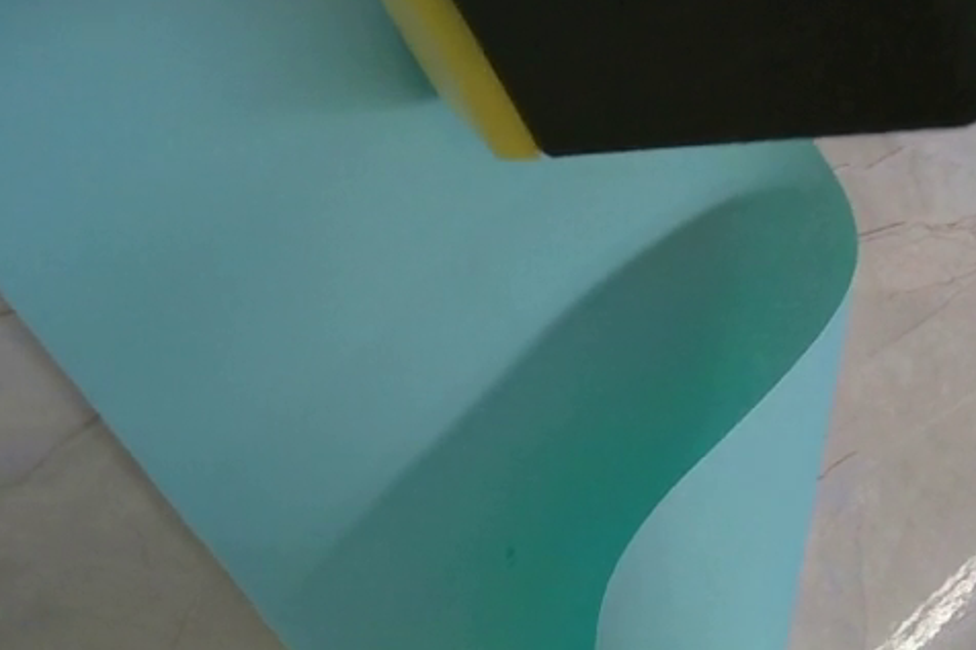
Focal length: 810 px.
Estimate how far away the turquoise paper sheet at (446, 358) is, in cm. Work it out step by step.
True size ≈ 10.6 cm
Opposite edges: (58, 358), (837, 358)
Size in the image = 837 − 58 = 779 px
Depth = focal length × true size / size in the image = 810 × 10.6 / 779 = 11.0 cm
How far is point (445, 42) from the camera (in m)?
0.061
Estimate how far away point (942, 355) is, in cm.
13.9
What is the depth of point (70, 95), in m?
0.083
